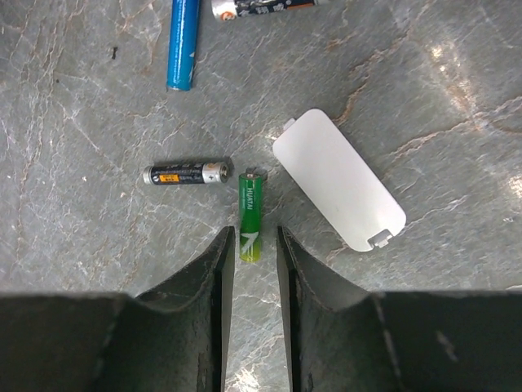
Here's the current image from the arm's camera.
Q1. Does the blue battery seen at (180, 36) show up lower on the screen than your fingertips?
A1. No.

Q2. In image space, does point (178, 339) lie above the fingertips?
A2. No.

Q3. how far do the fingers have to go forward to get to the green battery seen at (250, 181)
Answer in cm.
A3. Approx. 1.4 cm.

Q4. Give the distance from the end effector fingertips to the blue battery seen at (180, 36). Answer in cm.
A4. 9.0 cm in a straight line.

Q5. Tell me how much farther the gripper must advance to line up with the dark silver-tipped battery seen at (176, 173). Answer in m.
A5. Approximately 0.022 m.

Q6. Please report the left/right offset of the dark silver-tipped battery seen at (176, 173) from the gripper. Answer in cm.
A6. 3.6 cm to the left, more or less.

